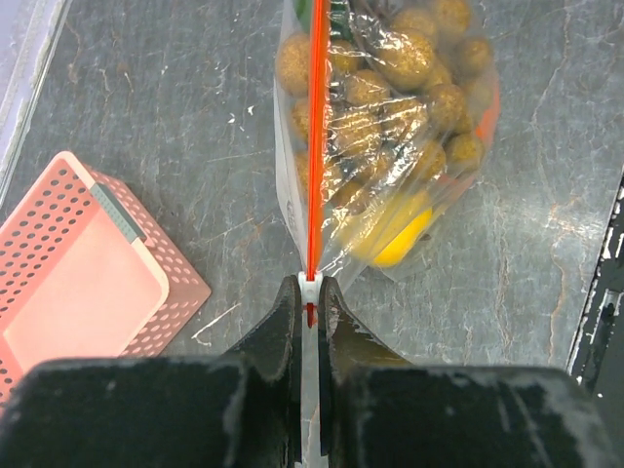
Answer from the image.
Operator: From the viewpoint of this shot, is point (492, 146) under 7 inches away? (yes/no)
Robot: No.
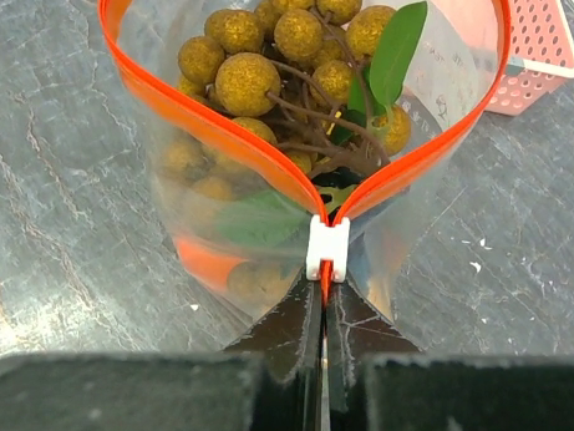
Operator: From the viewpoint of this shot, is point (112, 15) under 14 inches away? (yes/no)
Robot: Yes.
